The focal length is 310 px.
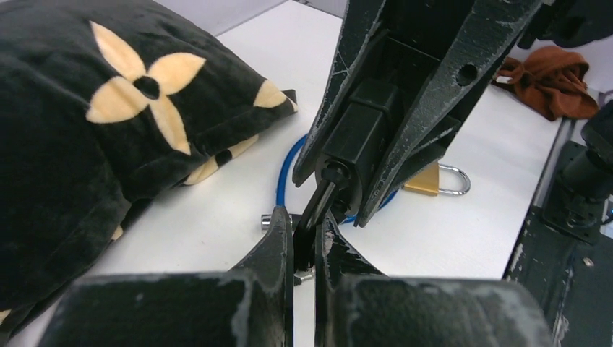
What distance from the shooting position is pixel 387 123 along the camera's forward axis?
141 millimetres

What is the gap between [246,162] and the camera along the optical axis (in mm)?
487

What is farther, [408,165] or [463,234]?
[463,234]

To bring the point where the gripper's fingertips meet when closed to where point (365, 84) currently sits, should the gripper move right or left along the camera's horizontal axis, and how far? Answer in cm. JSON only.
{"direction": "right", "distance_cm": 2.7}

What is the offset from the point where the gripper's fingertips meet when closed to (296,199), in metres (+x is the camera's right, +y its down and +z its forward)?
(-0.019, 0.016, 0.298)

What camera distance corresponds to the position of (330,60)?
67.1 centimetres

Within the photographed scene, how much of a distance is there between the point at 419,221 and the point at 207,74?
348mm

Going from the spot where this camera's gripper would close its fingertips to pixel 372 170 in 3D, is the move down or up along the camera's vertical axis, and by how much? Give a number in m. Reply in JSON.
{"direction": "up", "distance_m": 0.021}

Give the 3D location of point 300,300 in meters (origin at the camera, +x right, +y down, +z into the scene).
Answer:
(-0.003, 0.029, 0.073)

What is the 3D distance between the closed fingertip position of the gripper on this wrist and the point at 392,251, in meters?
0.288

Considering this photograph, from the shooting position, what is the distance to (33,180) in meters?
0.293

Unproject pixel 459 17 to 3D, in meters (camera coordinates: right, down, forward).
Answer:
(0.066, -0.070, 0.138)

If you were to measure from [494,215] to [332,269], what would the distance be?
1.468 ft

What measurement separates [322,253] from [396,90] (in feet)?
0.288

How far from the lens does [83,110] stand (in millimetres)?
319

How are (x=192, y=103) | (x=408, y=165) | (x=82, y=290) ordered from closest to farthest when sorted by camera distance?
(x=82, y=290)
(x=408, y=165)
(x=192, y=103)

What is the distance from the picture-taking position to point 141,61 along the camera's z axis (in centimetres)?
37.0

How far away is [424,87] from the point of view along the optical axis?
13.6 cm

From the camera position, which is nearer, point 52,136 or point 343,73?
point 343,73

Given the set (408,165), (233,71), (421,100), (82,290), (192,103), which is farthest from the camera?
(233,71)

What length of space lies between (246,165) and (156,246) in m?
0.168

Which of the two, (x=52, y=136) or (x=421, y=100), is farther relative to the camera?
(x=52, y=136)

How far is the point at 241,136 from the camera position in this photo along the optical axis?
451 millimetres

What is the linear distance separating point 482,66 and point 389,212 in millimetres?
332

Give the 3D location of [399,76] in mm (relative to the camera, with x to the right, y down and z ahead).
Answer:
(47, -53, 167)

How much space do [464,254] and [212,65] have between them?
0.414 metres

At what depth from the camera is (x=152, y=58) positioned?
37.7 centimetres
